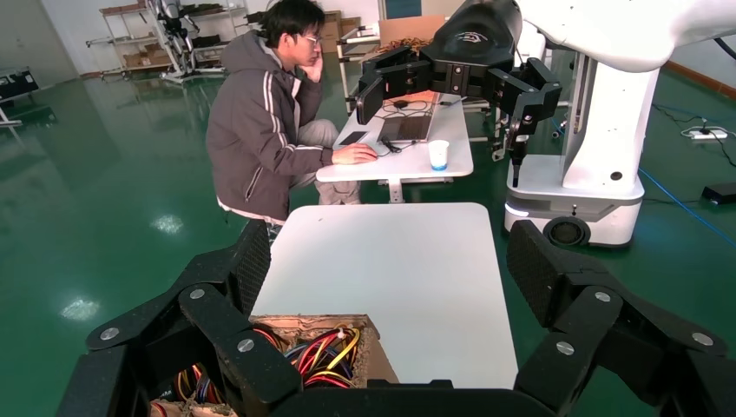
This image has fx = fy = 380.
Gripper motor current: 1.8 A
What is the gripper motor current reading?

The gripper motor current is 1.8 A.

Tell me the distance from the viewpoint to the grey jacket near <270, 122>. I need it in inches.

The z-distance from the camera to the grey jacket near <270, 122> is 47.3in.

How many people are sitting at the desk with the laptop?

One person

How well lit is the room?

Brightly lit, with reflections on the floor

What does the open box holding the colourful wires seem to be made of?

It seems to be made of brown cardboard.

